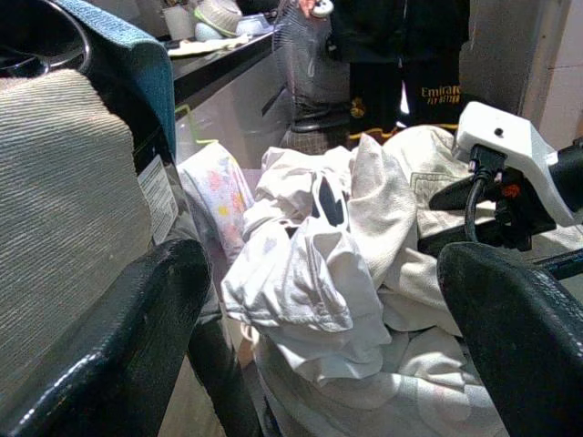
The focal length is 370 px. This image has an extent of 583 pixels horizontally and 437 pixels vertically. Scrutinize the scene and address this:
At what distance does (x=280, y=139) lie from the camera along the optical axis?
4.040 ft

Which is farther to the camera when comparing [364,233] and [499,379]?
[364,233]

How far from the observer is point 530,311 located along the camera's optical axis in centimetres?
6.7

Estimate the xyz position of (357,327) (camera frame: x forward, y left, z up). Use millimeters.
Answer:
(305, -52, -89)

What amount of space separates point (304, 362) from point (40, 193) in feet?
0.78

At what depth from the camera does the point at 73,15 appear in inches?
8.72

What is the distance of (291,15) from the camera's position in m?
1.14

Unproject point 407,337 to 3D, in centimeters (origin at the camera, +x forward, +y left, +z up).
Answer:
(32.1, -9.9, -10.3)

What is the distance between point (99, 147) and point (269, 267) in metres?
0.18

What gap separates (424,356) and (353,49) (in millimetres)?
863

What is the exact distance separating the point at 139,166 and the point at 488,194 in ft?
0.82

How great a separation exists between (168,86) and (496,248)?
26.5 cm

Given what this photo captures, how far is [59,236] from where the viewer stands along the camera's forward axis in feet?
0.51

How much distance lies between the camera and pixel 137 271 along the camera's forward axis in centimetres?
7.5

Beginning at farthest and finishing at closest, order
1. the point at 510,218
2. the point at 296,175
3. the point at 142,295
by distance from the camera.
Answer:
1. the point at 296,175
2. the point at 510,218
3. the point at 142,295

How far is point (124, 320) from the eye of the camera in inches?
2.44

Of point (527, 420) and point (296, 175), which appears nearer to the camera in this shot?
point (527, 420)

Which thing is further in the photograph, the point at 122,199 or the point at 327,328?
the point at 327,328

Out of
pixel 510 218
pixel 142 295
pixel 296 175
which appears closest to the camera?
pixel 142 295

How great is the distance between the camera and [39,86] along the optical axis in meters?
0.17

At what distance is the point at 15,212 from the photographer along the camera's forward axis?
0.452ft

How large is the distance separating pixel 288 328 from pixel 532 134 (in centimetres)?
23.3

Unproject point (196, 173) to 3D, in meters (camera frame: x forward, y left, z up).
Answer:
(0.586, 0.156, 0.074)
